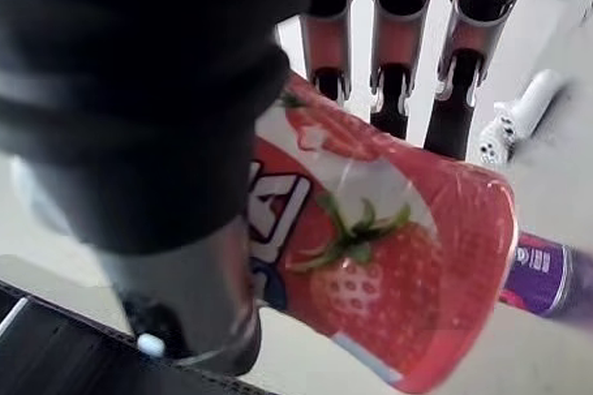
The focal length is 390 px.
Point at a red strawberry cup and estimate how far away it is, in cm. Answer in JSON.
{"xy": [383, 240], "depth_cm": 8.7}
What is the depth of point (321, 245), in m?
0.088
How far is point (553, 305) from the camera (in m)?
0.310
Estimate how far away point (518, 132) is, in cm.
56.3
